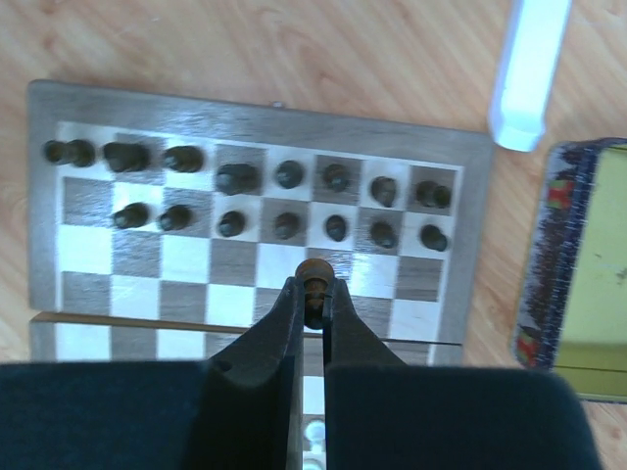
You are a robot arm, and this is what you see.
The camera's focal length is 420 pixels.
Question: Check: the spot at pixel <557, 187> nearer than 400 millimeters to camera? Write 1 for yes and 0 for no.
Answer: 1

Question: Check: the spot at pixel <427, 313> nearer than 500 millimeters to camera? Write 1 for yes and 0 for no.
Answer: 1

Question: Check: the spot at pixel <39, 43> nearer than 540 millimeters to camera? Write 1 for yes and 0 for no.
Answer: 1

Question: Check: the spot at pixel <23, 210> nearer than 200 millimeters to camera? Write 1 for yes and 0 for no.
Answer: 0

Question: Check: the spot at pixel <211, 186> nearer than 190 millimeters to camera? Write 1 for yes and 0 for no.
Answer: 0

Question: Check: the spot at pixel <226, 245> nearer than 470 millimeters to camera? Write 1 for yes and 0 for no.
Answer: 1

